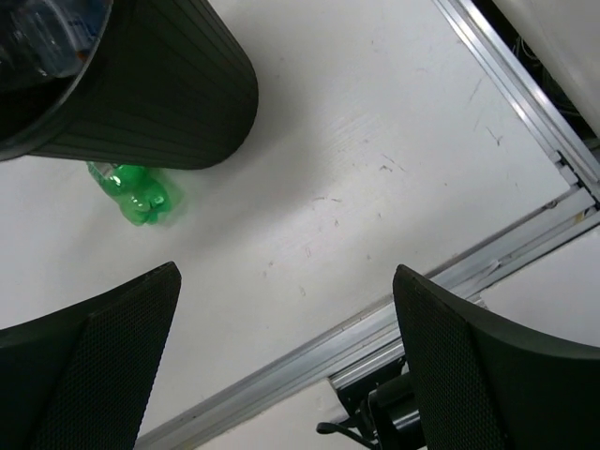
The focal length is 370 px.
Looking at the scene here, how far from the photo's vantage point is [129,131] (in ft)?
0.918

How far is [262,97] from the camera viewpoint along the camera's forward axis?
18.21 inches

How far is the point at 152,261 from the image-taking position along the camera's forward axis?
511mm

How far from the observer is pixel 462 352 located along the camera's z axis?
0.282ft

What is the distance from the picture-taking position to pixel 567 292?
379 millimetres

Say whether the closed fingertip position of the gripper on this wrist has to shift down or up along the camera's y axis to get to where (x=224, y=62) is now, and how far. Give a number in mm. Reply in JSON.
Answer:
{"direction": "up", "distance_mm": 180}

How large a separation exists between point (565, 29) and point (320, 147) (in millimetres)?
290

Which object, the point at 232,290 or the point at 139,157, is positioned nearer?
the point at 139,157

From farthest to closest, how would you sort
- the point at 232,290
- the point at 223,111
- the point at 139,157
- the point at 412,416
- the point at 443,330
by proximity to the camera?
the point at 232,290 → the point at 223,111 → the point at 139,157 → the point at 412,416 → the point at 443,330

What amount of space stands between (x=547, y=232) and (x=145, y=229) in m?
0.497

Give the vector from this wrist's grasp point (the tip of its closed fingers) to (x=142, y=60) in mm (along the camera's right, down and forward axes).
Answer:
(-97, -129, 90)

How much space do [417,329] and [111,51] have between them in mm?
219

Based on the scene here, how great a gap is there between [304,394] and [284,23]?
46.1cm

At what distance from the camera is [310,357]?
0.461 m

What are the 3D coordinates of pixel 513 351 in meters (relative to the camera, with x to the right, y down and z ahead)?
(0.039, 0.022, 0.066)

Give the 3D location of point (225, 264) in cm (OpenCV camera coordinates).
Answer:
(-9.8, 4.5, 48.3)

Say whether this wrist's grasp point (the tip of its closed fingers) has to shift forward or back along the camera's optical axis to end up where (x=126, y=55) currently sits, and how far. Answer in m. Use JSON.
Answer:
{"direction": "forward", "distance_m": 0.071}

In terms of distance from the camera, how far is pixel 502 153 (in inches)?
15.50

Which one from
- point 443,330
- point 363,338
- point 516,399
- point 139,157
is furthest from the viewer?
point 363,338

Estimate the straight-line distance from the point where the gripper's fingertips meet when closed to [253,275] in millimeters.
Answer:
332

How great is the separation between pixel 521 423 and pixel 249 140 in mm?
443

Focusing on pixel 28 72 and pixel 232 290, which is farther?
pixel 232 290

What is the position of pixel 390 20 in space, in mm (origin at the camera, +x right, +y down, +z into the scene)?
(104, -243, 420)

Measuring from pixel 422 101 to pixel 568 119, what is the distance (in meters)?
0.163

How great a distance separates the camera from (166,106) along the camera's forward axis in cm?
29.1

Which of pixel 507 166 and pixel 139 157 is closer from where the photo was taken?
pixel 139 157

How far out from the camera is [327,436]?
0.450 metres
